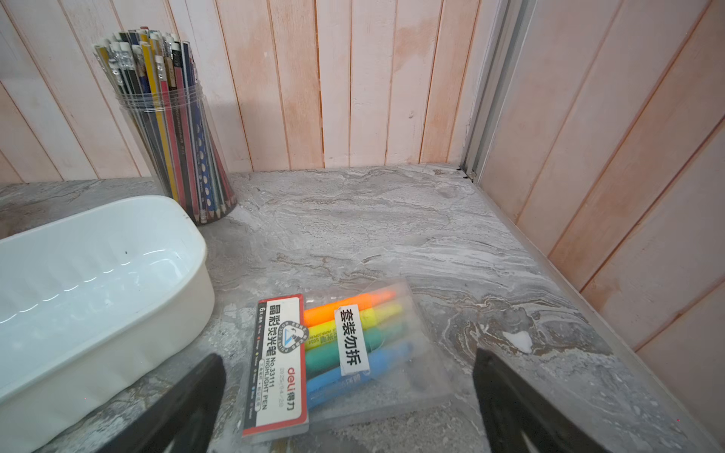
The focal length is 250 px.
Which of point [520, 65] and point [94, 319] is the camera farther from? Answer: Of the pair point [520, 65] and point [94, 319], the one farther out is point [520, 65].
What's the length of the vector from point [514, 73] to point [94, 319]? Answer: The vector from point [514, 73] to point [94, 319] has a length of 583 mm.
In this picture, how far from the camera is point [374, 105]? Answer: The estimated depth of point [374, 105] from the camera is 436 mm.
I want to know how far point [72, 22] is from the camera. Answer: Point [72, 22] is at a depth of 358 mm.
how far point [520, 65] from point [125, 98] Answer: The Euclidean distance from point [520, 65] to point [125, 98] measures 498 mm.
What's the as-the-crow-flies distance from point [374, 105] to point [404, 294]? Answer: Measured point to point, point [374, 105] and point [404, 294] are 327 mm apart.
How far is point [404, 294] from where the picture was taken? Answer: The camera is separated from point [404, 294] by 224 mm.
how far away is point [125, 98] from the camera in this shot Answer: The depth at point [125, 98] is 247 mm.
